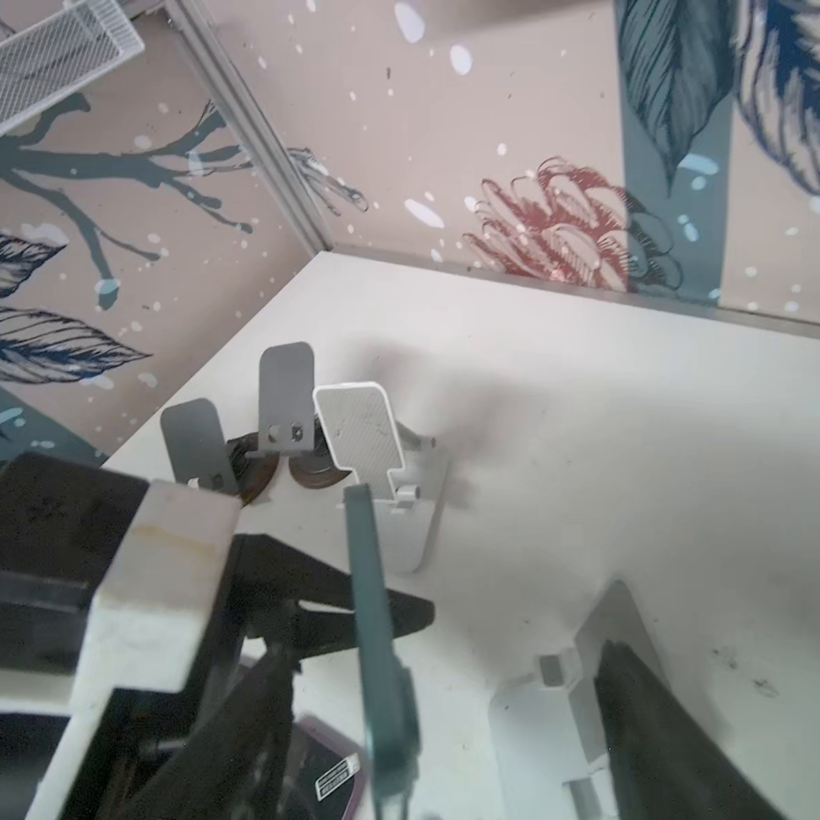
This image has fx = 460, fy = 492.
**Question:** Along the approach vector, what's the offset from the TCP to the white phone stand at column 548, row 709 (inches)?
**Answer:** about 4.3 in

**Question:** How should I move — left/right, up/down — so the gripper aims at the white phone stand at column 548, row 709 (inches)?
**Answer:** right 2.3 in, down 7.4 in

